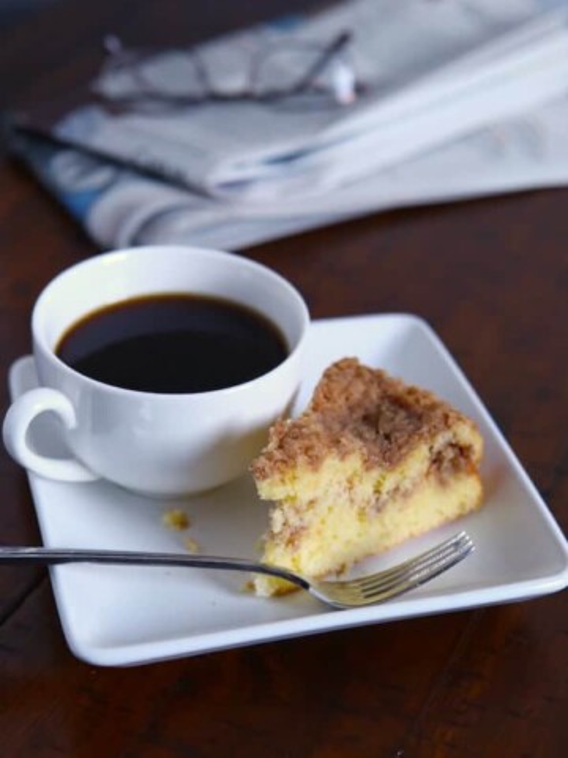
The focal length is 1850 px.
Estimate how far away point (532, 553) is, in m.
0.635
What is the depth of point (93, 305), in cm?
69.7
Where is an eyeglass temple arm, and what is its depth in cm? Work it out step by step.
Location: (324, 59)
Edge pixels: (295, 90), (349, 32)
Span in the image = √((349 − 295)² + (90 − 32)²) = 79 px
True span ≈ 4.2 cm
Distance from the camera = focal length × true span ÷ span in the image = 1850 × 4.2 ÷ 79 = 98.4 cm
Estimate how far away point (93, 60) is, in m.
0.976
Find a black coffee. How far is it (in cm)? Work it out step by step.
Location: (172, 345)
Edge pixels: (57, 345), (284, 343)
Span in the image = √((284 − 57)² + (345 − 343)²) = 227 px
True span ≈ 8.4 cm
Distance from the camera = focal length × true span ÷ span in the image = 1850 × 8.4 ÷ 227 = 68.5 cm
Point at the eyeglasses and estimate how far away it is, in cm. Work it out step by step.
Location: (254, 76)
Edge pixels: (97, 82), (355, 76)
Span in the image = √((355 − 97)² + (82 − 76)²) = 258 px
True span ≈ 13.3 cm
Distance from the camera = focal length × true span ÷ span in the image = 1850 × 13.3 ÷ 258 = 95.4 cm
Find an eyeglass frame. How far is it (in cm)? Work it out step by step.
Location: (210, 90)
Edge pixels: (93, 90), (355, 75)
Span in the image = √((355 − 93)² + (90 − 75)²) = 262 px
True span ≈ 13.7 cm
Distance from the camera = focal length × true span ÷ span in the image = 1850 × 13.7 ÷ 262 = 96.7 cm
